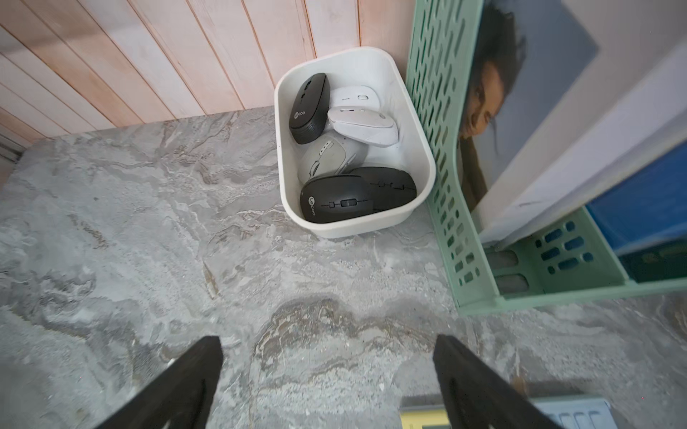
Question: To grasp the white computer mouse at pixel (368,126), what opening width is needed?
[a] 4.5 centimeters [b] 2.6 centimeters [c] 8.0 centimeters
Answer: a

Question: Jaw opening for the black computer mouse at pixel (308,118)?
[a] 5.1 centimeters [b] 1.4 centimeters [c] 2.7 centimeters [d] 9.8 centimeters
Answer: a

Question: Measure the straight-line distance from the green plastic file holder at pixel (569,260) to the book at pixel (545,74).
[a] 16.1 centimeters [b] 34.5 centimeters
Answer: a

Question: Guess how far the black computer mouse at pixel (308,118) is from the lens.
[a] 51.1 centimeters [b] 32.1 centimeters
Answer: b

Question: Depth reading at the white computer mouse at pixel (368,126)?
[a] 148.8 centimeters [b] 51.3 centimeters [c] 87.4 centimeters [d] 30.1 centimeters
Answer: d

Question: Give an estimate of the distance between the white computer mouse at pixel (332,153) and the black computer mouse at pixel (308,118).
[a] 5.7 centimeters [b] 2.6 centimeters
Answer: a

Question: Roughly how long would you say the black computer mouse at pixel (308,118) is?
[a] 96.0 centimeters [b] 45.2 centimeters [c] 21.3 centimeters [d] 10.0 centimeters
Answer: d

